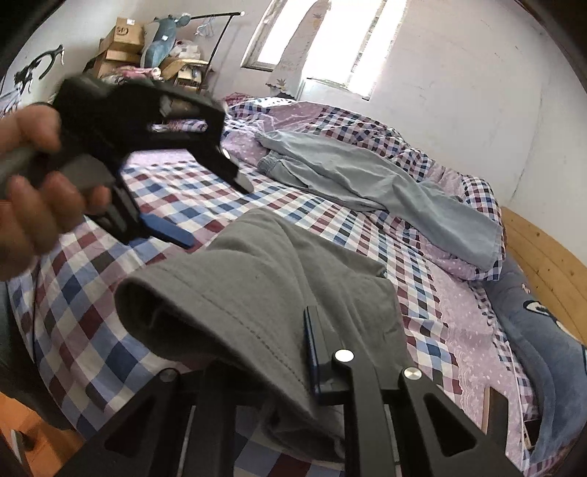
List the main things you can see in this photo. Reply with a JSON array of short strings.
["bed", "checked bedding", "grey-green cloth", "black gripper", "hand", "window", "cardboard boxes"]

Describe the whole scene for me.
This is a bedroom with white walls and a bright window, seen at a tilt. Rumpled checked bedding covers the bed, with pieces of grey-green cloth lying on it. A hand holds a black device at the left, and black gripper parts at the bottom are touching or holding one of the cloths.

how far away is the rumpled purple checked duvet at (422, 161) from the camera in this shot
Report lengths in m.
0.847

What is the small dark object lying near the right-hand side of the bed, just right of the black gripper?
A dark, flat rectangular object

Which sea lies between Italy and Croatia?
The Adriatic Sea lies between Italy and Croatia.

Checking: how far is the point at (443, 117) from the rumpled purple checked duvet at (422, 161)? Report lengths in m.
0.518

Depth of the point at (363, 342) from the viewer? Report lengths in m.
0.195

